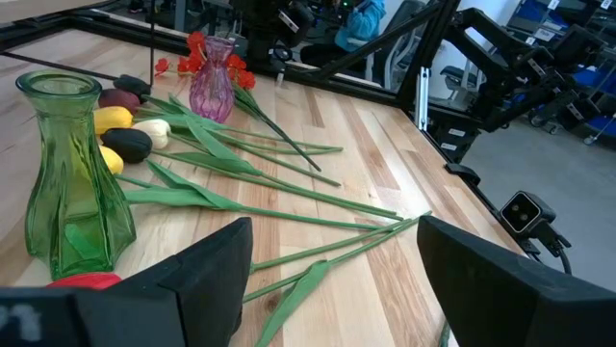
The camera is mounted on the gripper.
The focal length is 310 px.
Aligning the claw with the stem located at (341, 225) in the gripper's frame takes 0.9 inches to the right and 4.3 inches down.
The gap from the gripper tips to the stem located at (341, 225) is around 9.1 inches.
